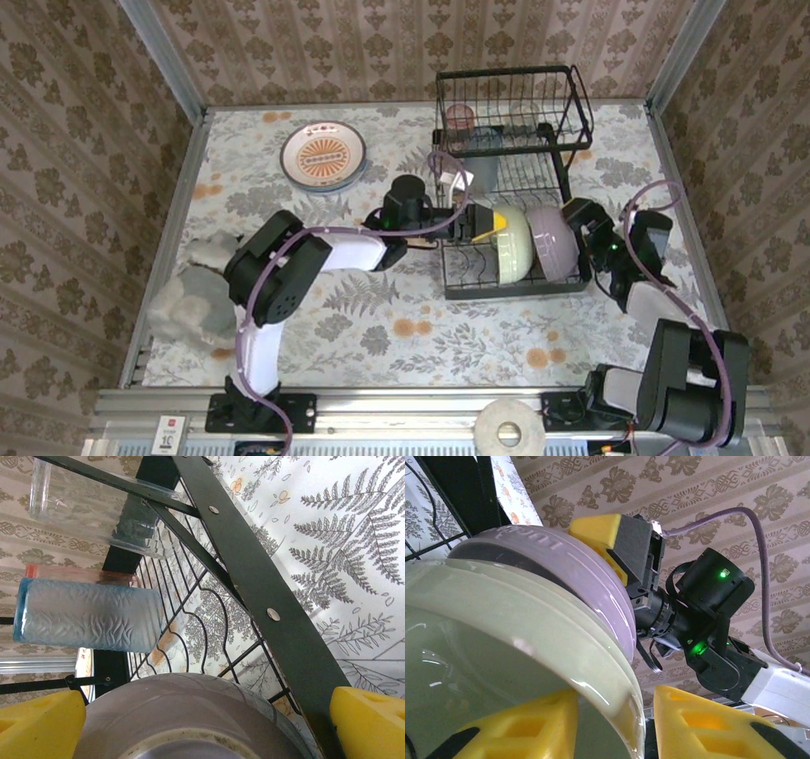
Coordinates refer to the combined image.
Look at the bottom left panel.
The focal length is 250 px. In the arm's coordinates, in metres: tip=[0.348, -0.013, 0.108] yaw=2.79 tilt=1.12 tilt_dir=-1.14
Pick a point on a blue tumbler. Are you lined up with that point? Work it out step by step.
Blue tumbler: at (88, 614)
Spot straight below the gripper: (340, 688)
Error right in the image ~ -0.193 m
Error up in the image ~ 0.072 m
Image right, in the arm's axes = (cos(yaw), sin(yaw)) = (cos(2.79), sin(2.79)) = (-0.939, 0.344)
Image up, in the arm's axes = (-sin(yaw), cos(yaw)) = (-0.344, -0.939)
Move = error right * image right + error up * image up = -0.193 * (-0.939, 0.344) + 0.072 * (-0.344, -0.939) = (0.156, -0.134) m
New position = tip + move = (0.348, -0.013) + (0.156, -0.134) = (0.504, -0.147) m
Length of the move = sqrt(0.156**2 + (-0.134)**2) = 0.206 m
Lined up (within 0.02 m)? 0.206 >= 0.02, so no
